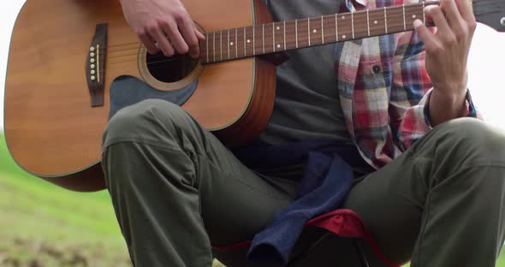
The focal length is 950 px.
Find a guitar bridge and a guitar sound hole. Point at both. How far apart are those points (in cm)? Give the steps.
Guitar bridge: pixel (97, 65), depth ≈ 187.5 cm
Guitar sound hole: pixel (170, 67), depth ≈ 182.9 cm
Gap across the image ≈ 14.9 cm
Depth gap = 187.5 - 182.9 = 4.6 cm
Total distance = √(gap across the image² + depth gap²) = √(14.9² + 4.6²) = 15.6 cm
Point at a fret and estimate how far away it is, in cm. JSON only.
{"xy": [240, 43], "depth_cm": 176.3}
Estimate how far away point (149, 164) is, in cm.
144.1
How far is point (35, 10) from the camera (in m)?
2.025
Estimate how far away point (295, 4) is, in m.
1.891
